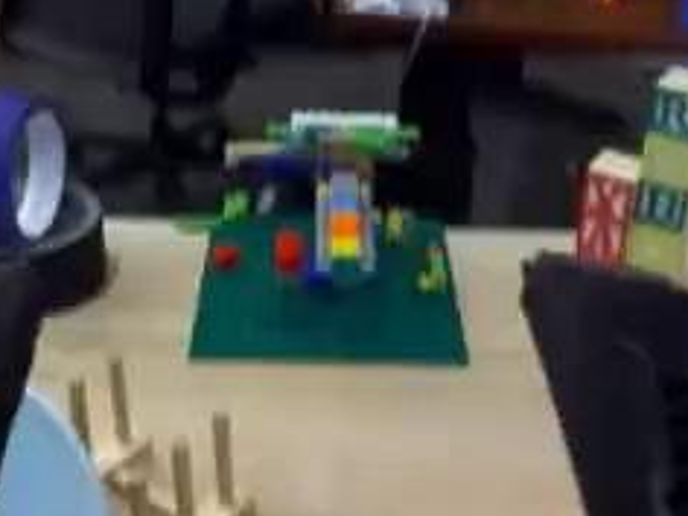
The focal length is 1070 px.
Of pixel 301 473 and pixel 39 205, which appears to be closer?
pixel 301 473

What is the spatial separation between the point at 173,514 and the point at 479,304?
10.03 inches

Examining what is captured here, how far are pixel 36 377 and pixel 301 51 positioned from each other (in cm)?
275.2

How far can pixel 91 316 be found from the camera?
0.64 meters

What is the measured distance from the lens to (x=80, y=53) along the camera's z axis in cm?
209.7

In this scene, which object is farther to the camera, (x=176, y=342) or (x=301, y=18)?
(x=301, y=18)

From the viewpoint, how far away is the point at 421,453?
55.6cm

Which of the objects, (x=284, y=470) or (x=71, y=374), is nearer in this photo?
(x=284, y=470)

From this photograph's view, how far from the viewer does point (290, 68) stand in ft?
10.26

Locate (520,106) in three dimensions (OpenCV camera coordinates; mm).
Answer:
(486, -425, 2986)

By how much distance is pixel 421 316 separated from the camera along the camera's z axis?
0.65m

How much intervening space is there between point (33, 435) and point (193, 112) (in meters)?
2.21

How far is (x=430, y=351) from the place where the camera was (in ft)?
2.05

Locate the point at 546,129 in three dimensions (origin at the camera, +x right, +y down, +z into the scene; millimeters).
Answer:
(538, -346, 2879)

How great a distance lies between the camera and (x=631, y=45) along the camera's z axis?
1407 mm

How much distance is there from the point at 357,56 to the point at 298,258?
2.63 metres

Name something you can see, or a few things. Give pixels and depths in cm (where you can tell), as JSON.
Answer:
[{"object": "blue plate", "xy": [39, 505], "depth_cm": 41.5}, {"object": "rack", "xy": [153, 497]}]

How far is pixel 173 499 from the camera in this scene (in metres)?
0.52
